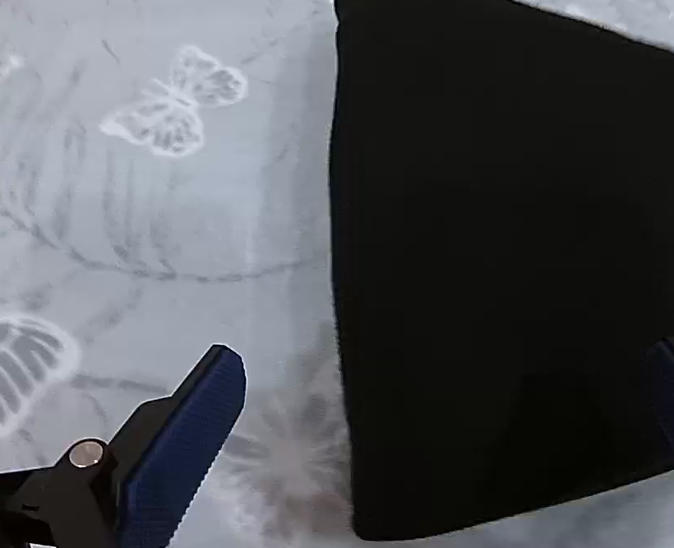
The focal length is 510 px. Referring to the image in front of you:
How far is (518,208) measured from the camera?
15.8 centimetres

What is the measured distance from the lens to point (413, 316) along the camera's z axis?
147 mm

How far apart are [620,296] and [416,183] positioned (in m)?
0.078

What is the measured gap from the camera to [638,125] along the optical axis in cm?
17.1

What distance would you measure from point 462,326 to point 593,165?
80 mm

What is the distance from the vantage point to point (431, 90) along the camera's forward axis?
0.585 feet

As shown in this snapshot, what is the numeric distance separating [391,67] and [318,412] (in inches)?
5.15

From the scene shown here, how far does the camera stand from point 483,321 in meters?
0.144

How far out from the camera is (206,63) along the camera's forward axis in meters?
0.254

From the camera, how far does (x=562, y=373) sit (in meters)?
0.136

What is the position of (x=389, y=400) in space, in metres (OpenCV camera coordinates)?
(0.014, 0.036, 0.139)

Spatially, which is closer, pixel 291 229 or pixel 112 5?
pixel 291 229

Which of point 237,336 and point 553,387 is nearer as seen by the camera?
point 553,387

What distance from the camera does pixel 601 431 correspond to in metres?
0.129

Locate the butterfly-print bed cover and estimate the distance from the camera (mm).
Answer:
(32, 156), 225 mm

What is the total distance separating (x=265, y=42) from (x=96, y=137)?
0.352ft

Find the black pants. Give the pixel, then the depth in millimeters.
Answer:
(568,224), 155 millimeters

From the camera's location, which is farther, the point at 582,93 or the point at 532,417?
the point at 582,93

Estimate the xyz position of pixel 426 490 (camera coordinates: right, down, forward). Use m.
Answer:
(0.022, 0.060, 0.129)
